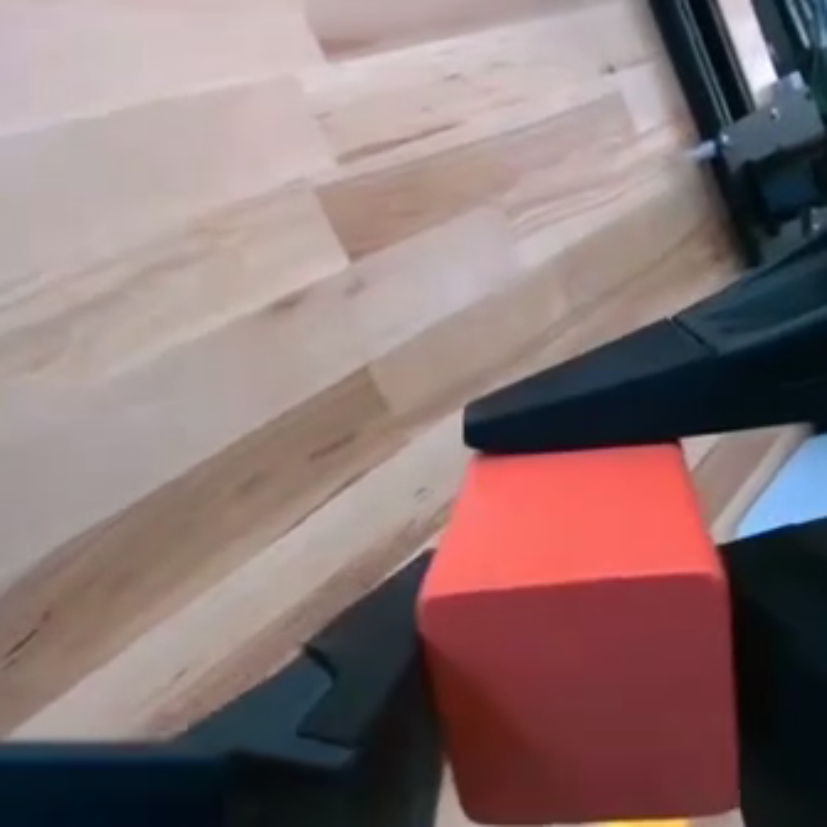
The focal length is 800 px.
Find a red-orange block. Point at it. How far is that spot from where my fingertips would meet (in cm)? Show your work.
Where the fingertips would meet: pixel (583, 591), depth ≈ 11.0 cm
Red-orange block: pixel (571, 608), depth ≈ 7.5 cm
Forward = object depth - fingertip depth = 7.5 - 11.0 = -3.5 cm
Right of the fingertips ≈ -0.4 cm
Down from the fingertips ≈ -0.4 cm
Straight-line distance = √(forward² + right² + down²) = √((-3.5)² + (-0.4)² + (-0.4)²) = 3.5 cm
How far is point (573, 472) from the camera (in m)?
0.102
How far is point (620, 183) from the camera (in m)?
0.553
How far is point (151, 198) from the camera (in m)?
0.319
